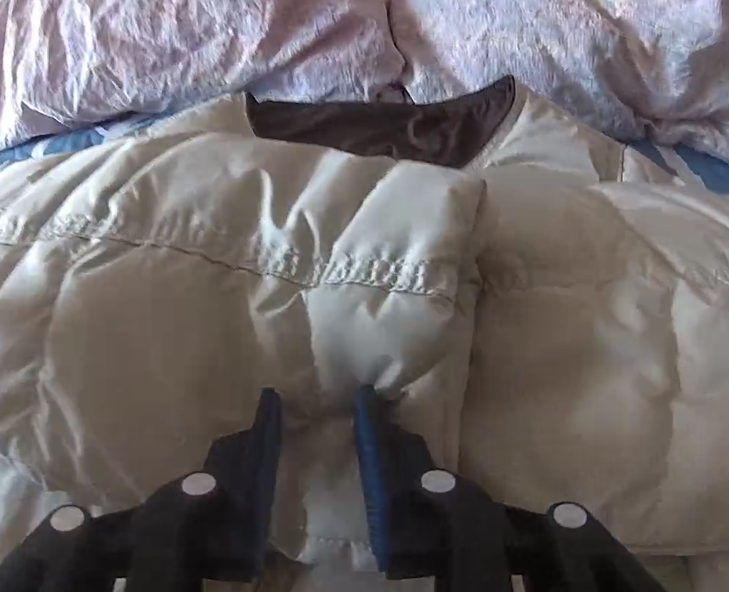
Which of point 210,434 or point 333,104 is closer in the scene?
point 210,434

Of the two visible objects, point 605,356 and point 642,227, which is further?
point 642,227

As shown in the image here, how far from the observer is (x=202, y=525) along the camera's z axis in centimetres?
6.7

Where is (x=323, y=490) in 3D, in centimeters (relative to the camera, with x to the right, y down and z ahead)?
(-1.2, 6.2, 12.9)

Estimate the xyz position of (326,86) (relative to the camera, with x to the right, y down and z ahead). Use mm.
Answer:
(-28, -172, 327)

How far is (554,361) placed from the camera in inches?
5.67

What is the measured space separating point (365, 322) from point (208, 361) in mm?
51

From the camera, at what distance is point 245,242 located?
0.145 metres

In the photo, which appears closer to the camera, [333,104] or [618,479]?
[618,479]

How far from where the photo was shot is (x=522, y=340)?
15.2 centimetres

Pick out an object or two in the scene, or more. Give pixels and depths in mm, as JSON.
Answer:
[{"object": "brown-lined collar", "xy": [378, 127], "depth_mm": 288}, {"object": "cream puffer jacket", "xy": [193, 329], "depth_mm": 133}, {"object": "folded sleeve", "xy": [392, 286], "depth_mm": 131}]

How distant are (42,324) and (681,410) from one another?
226 mm

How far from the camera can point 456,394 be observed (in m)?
0.132

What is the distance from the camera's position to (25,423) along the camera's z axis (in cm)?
11.3

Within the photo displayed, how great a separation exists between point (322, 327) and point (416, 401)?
0.119 feet

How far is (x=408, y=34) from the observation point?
1.028ft

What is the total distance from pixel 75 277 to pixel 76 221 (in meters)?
0.034

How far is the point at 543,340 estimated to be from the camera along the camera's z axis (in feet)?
0.492
